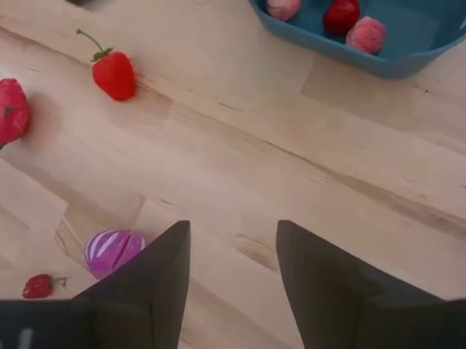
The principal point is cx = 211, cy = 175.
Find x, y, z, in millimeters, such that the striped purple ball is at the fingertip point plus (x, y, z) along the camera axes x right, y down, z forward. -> (-85, 37, 143)
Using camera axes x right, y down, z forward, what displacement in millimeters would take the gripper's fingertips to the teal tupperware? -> (151, -130, 119)
